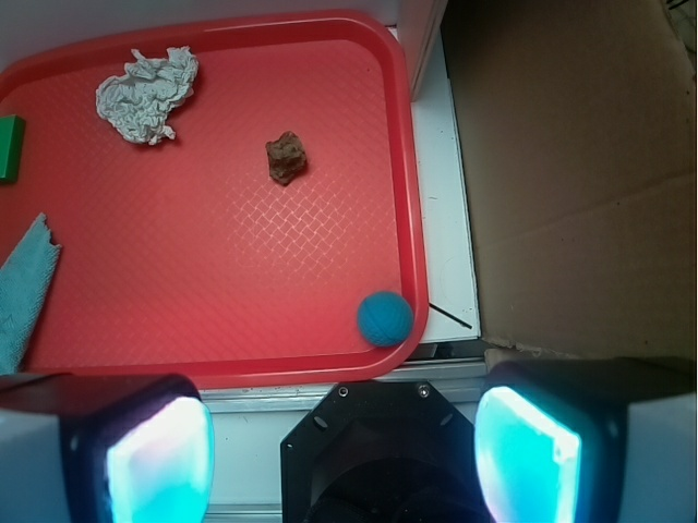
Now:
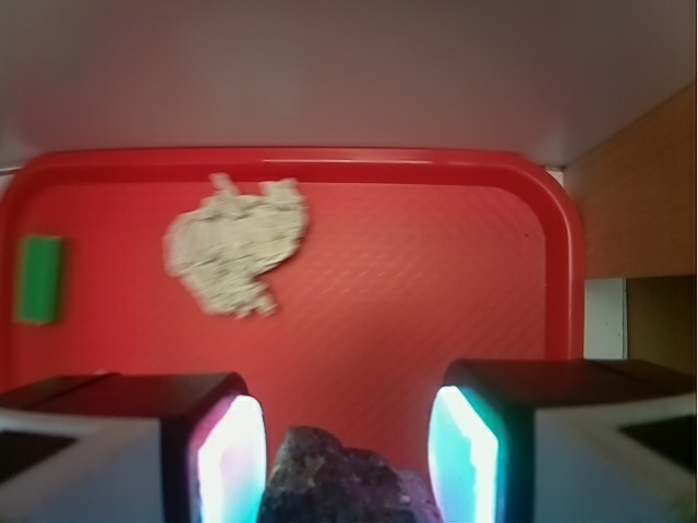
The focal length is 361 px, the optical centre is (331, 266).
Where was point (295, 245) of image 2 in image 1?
[189, 89]
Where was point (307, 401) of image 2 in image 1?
[207, 210]
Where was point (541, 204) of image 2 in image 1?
[375, 44]
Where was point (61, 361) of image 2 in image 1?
[17, 209]
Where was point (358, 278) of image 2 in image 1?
[241, 113]
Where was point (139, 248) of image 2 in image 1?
[77, 115]
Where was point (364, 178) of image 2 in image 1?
[243, 42]
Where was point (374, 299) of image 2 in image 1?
[254, 126]
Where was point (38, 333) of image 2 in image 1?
[0, 192]
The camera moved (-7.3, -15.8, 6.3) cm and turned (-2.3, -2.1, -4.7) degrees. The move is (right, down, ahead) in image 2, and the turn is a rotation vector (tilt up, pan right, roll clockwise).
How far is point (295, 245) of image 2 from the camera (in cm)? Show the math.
Same point in image 1: (189, 89)
Lens distortion: small
Without the rotation = (189, 89) rotated by (2.3, 2.1, 4.7) degrees = (217, 62)
Disparity in y = 62 - 245 = -183 px
Pixels from centre = 62 - 266 = -204 px
Depth = (focal length * move down - pixels from centre * move ahead) / disparity = (361 * (-15.8) - (-204) * 6.3) / (-183) = (-5703.8 - (-1285.2)) / (-183) = -4418.6 / (-183) = 24.1 cm
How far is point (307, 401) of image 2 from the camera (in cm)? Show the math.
Same point in image 1: (207, 210)
Lens distortion: small
Without the rotation = (207, 210) rotated by (2.3, 2.1, 4.7) degrees = (226, 186)
Disparity in y = 186 - 401 = -215 px
Pixels from centre = 186 - 266 = -80 px
Depth = (focal length * move down - pixels from centre * move ahead) / disparity = (361 * (-15.8) - (-80) * 6.3) / (-215) = (-5703.8 - (-504)) / (-215) = -5199.8 / (-215) = 24.2 cm
